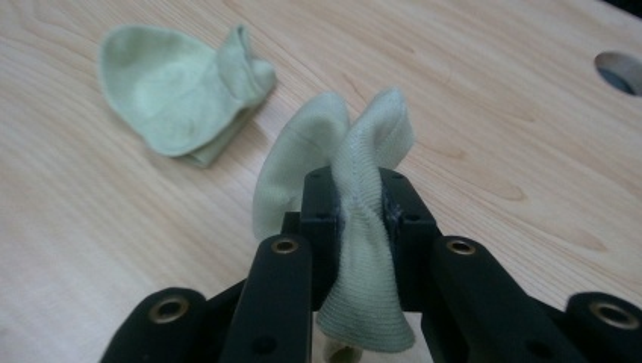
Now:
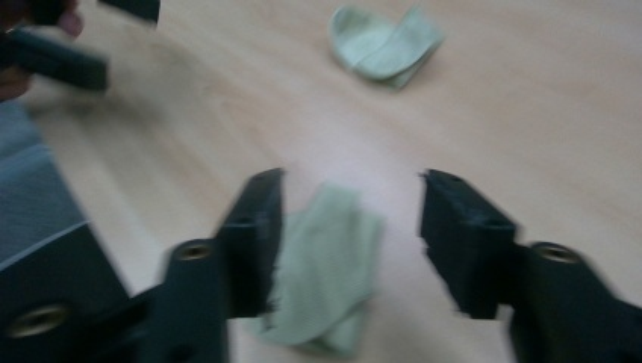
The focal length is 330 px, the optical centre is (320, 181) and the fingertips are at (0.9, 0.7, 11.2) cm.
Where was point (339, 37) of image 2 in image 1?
[127, 70]
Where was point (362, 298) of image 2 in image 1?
out of view
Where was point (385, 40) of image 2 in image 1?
[199, 76]
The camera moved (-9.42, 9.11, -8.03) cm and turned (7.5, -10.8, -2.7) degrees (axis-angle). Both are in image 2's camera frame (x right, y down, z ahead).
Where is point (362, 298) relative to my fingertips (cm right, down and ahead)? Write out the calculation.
Same point in image 1: out of view, so can't triangulate
Depth by eye ≈ 17.9 cm
Right of the camera = (x - centre x) * depth / focal length = (362 - 320) * 17.9 / 330 = 2.3 cm
Down from the camera = (y - centre y) * depth / focal length = (298 - 181) * 17.9 / 330 = 6.3 cm
From the fingertips = (right, down, depth) - fingertips = (2.3, 6.3, 17.9) - (0.9, 0.7, 11.2) = (1.4, 5.6, 6.7) cm
Between the fingers? no
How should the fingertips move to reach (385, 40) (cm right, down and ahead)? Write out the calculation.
Same point in image 1: (199, 76)
Lens distortion: small
With the camera's turn undone = (199, 76) rotated by (-7.5, 10.8, 2.7) degrees = (272, 122)
Parallax in x = 272 - 385 = -113 px
Pixels from centre = 272 - 320 = -48 px
Depth = (focal length * move right - pixels from centre * move ahead) / parallax = (330 * (-9.42) - (-48) * (-8.03)) / (-113) = (-3108.6 - 385.44) / (-113) = -3494.04 / (-113) = 30.9 cm
Right of the camera = (x - centre x) * depth / focal length = (385 - 320) * 30.9 / 330 = 6.1 cm
Down from the camera = (y - centre y) * depth / focal length = (40 - 181) * 30.9 / 330 = -13.2 cm
From the fingertips = (right, down, depth) - fingertips = (6.1, -13.2, 30.9) - (0.9, 0.7, 11.2) = (5.2, -13.9, 19.7) cm
Between the fingers? no
